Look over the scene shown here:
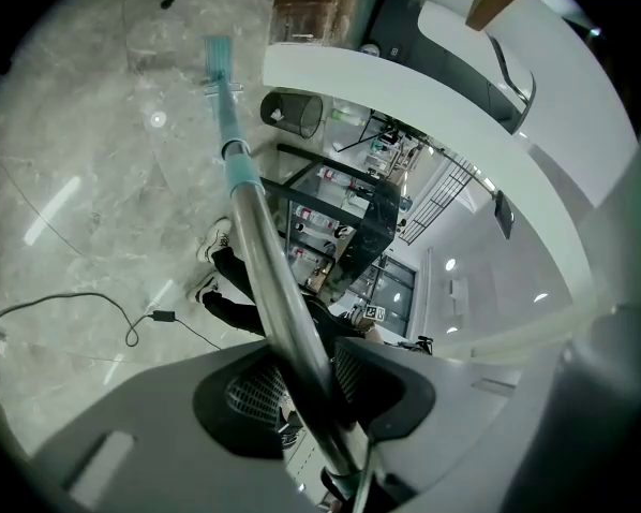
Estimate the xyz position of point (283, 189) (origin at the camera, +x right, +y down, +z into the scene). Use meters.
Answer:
(-0.162, -0.298, 0.676)

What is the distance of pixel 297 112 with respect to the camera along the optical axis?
62.4cm

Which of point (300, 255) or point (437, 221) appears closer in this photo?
point (300, 255)

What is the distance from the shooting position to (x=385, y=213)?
2.269 ft

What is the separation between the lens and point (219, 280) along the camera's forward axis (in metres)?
1.089

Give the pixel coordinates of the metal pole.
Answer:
[263,255]

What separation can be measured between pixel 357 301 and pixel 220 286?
222.07 inches

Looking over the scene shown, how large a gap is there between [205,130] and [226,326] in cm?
179.7

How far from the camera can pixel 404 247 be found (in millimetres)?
7462

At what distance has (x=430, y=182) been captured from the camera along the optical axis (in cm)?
522.5

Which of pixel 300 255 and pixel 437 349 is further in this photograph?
pixel 437 349

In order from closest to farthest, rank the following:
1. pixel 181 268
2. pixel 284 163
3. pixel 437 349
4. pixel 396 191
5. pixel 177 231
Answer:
pixel 177 231, pixel 181 268, pixel 396 191, pixel 284 163, pixel 437 349

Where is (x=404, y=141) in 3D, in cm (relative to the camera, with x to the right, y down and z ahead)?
(239.6, -327.4, 376.7)

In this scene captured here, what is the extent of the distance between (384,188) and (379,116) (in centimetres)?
72.5

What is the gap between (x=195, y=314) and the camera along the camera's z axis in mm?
947

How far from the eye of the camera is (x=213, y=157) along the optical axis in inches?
22.93

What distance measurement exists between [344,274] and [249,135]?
3.029ft

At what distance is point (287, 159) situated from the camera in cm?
105.0
